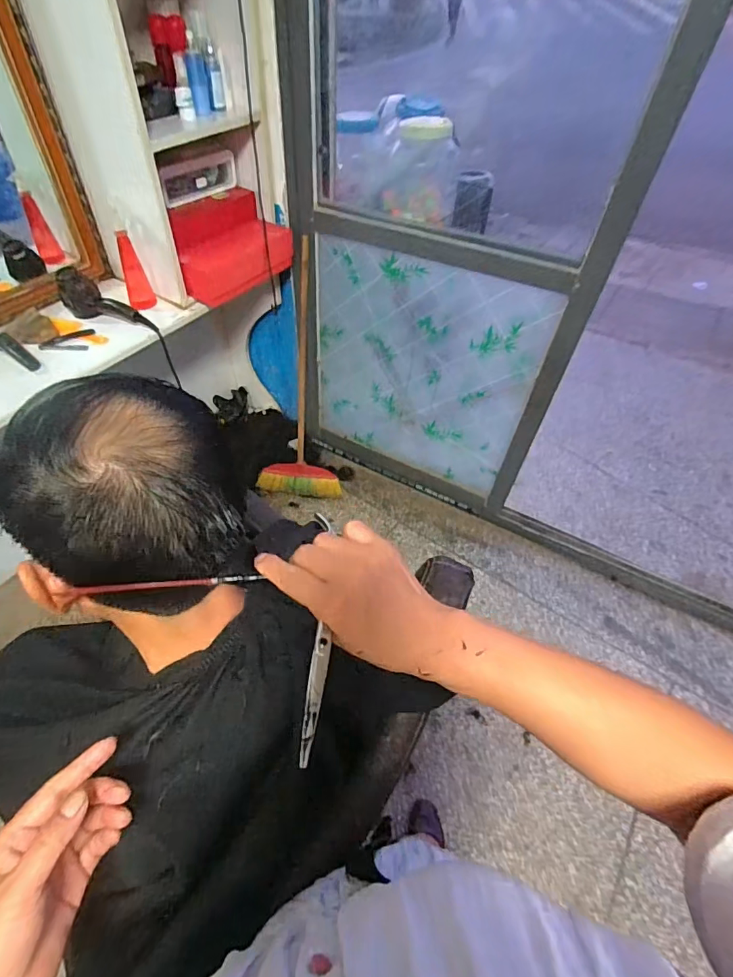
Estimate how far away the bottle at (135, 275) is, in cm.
120.1
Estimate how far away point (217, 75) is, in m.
1.11
